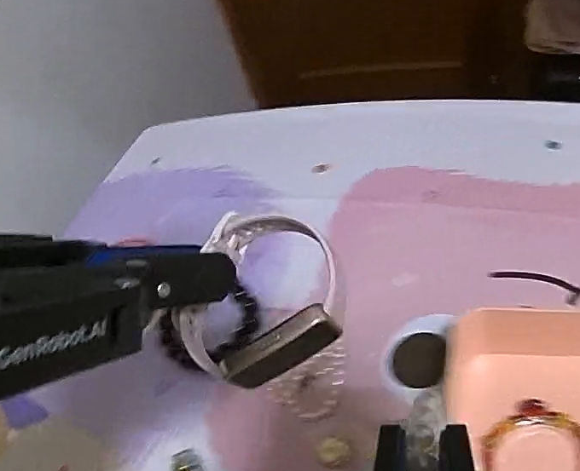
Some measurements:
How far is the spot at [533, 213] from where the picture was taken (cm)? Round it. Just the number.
37
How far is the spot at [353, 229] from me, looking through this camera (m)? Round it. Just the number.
0.42
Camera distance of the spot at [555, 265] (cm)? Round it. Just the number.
33
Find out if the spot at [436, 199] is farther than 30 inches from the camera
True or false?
false
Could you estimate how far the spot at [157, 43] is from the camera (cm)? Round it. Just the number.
136
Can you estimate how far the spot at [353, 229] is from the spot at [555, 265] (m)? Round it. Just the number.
0.16
